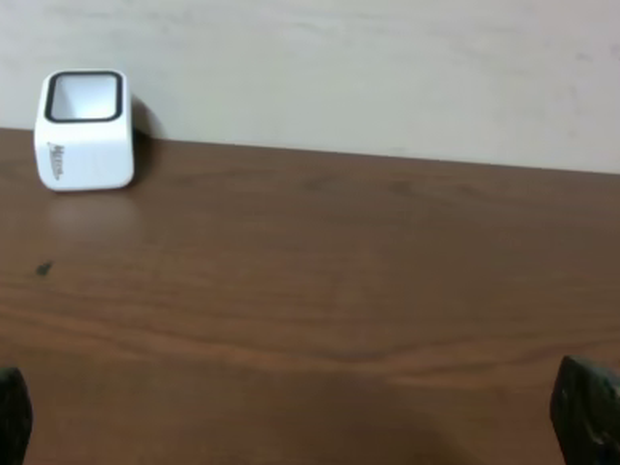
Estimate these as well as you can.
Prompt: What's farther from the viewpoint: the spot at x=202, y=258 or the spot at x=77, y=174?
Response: The spot at x=77, y=174

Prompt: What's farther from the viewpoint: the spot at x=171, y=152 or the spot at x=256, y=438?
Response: The spot at x=171, y=152

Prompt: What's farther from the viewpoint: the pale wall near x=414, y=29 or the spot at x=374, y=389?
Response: The pale wall near x=414, y=29

